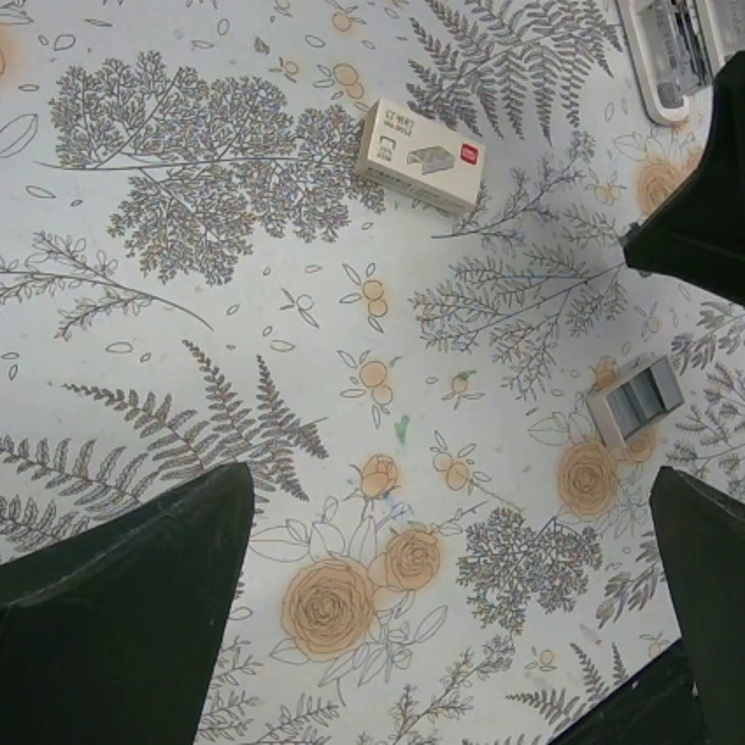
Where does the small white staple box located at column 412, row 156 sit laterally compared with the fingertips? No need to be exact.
left: 20 millimeters

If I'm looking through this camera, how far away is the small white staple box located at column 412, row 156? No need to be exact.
around 297 millimeters

